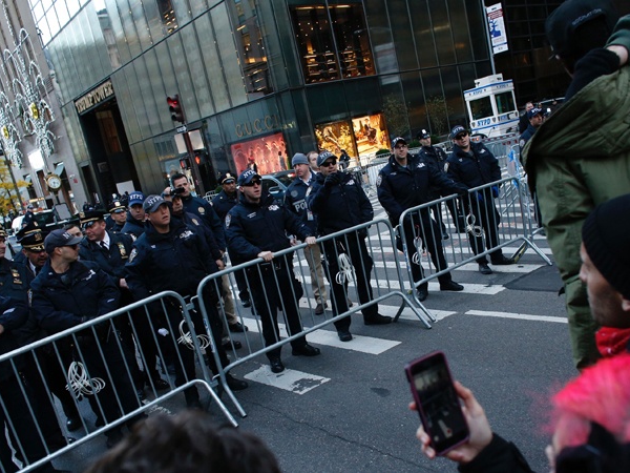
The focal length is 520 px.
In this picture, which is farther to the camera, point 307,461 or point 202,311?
point 202,311

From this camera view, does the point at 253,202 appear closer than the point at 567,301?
No

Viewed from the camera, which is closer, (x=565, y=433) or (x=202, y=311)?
(x=565, y=433)

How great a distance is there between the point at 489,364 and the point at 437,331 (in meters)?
1.12

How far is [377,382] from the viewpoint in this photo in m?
4.98

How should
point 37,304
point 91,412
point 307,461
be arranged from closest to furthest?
point 307,461
point 37,304
point 91,412

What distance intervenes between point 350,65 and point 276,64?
13.3 feet

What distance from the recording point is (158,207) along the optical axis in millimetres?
5407

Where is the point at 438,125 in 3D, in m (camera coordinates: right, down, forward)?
(6.88, -6.17, 28.79)

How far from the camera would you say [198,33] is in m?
26.7

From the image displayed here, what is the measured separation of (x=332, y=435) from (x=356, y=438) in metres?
0.25

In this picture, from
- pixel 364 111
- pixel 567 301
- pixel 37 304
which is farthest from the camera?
pixel 364 111

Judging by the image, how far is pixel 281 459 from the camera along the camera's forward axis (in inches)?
162

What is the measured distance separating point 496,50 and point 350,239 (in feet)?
81.9

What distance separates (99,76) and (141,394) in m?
35.6

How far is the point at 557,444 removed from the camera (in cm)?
102

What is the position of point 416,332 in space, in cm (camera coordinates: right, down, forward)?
(118, 111, 601)

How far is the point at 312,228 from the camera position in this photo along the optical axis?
675 centimetres

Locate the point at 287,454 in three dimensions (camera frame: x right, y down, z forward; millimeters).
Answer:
(-217, 1726, 4169)

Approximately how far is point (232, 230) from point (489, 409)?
3566 mm

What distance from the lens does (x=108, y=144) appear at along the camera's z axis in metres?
43.6

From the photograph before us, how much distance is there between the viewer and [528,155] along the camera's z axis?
2.10m

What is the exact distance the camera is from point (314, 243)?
5.93 m
